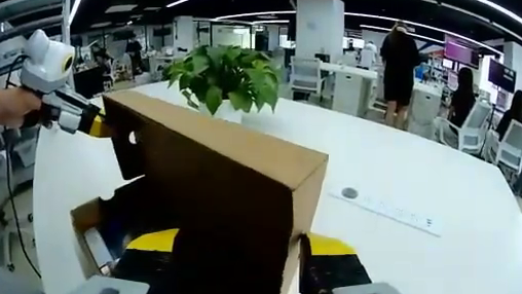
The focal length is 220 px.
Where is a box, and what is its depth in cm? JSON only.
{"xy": [85, 222], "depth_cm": 27.0}
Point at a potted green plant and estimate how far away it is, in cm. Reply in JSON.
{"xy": [224, 78], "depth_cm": 61.1}
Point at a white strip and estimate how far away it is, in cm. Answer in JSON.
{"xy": [384, 207], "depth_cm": 38.0}
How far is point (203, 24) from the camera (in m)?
5.637
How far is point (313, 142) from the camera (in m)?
0.687
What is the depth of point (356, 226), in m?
0.345
